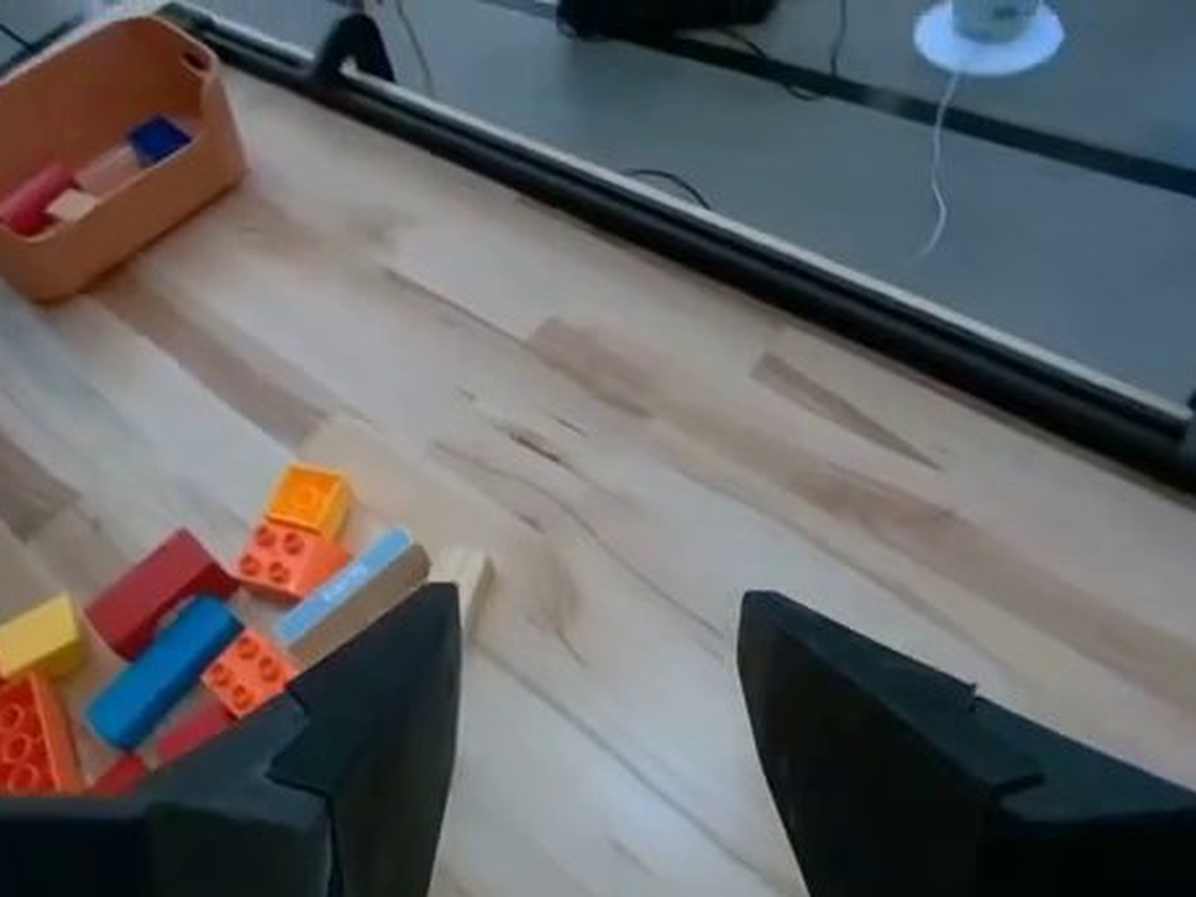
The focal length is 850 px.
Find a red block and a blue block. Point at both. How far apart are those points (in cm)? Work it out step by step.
Red block: at (179, 575), depth ≈ 39.9 cm
Blue block: at (142, 693), depth ≈ 38.5 cm
Gap across the image ≈ 5.3 cm
Depth gap = 39.9 - 38.5 = 1.4 cm
Straight-line distance = √(gap across the image² + depth gap²) = √(5.3² + 1.4²) = 5.5 cm
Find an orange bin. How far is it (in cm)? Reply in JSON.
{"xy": [137, 74], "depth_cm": 62.2}
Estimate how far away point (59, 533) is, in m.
0.463
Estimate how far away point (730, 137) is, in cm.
182.4
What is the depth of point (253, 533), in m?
0.415
